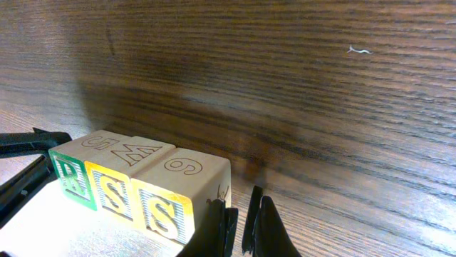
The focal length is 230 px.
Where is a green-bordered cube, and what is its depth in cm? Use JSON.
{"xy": [78, 150], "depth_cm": 11.4}
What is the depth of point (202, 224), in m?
0.07
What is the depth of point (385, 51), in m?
0.07
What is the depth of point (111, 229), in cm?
18.5
